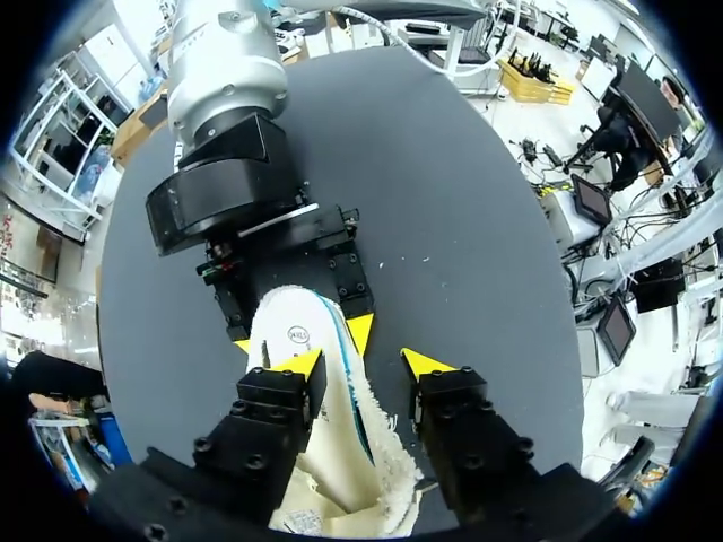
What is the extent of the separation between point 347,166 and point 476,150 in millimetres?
150

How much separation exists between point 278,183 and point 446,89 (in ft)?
1.020

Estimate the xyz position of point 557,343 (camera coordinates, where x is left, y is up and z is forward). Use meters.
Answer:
(-0.194, -0.079, 0.171)

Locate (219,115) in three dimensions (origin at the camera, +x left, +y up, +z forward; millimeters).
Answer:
(90, 94, 108)

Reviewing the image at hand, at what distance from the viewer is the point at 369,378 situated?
178mm

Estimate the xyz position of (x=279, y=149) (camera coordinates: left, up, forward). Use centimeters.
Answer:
(5.4, 7.3, 13.3)

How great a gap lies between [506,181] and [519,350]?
0.179 metres

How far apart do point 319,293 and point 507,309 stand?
0.556 feet

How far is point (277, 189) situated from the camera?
11.7 cm

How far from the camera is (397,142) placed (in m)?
0.239

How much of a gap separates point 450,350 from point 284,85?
0.241 m

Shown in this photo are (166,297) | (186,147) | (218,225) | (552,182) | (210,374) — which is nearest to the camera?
(218,225)

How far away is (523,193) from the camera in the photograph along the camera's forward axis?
216mm

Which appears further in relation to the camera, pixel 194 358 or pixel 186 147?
pixel 194 358

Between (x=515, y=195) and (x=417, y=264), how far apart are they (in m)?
0.142

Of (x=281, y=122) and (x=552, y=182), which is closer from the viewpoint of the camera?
(x=281, y=122)

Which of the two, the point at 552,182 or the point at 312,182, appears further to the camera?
the point at 552,182

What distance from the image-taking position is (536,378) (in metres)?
0.165

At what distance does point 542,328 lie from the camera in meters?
0.177

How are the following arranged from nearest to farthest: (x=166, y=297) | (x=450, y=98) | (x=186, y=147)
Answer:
1. (x=186, y=147)
2. (x=166, y=297)
3. (x=450, y=98)

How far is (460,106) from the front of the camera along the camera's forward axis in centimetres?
25.6

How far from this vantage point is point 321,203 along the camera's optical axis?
0.731ft

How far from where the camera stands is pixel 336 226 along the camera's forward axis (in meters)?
0.137
